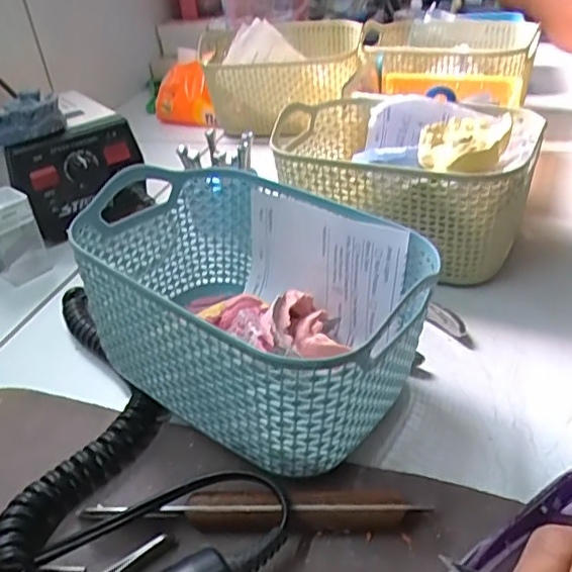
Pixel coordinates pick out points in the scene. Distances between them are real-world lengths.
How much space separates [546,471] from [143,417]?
19.3 cm

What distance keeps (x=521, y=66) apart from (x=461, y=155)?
0.881 feet

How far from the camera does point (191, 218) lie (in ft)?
1.18

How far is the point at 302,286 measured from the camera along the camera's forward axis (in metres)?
0.35

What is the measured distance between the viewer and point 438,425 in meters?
0.30

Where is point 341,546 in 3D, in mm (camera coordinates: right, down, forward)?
(23, 107, 245)

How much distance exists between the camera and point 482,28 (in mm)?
594

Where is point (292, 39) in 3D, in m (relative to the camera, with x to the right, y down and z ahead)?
(0.007, -0.267, 0.649)

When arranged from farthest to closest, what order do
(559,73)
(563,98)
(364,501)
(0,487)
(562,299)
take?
1. (559,73)
2. (563,98)
3. (562,299)
4. (0,487)
5. (364,501)

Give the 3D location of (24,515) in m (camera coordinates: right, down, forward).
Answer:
(-0.110, 0.097, 0.251)

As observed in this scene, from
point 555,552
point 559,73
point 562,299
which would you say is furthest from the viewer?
point 559,73

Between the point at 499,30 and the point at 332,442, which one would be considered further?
the point at 499,30

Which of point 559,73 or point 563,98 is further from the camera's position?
point 559,73

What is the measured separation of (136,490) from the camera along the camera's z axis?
27.9cm

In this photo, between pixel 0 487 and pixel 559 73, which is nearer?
pixel 0 487

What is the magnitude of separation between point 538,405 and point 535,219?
18.8cm

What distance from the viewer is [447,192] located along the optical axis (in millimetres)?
339

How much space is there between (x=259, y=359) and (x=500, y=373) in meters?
0.16

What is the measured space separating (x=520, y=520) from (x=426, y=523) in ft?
0.12

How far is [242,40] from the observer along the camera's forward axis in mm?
592

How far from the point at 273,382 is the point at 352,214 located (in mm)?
117

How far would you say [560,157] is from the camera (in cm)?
53.0

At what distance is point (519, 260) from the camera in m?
0.40
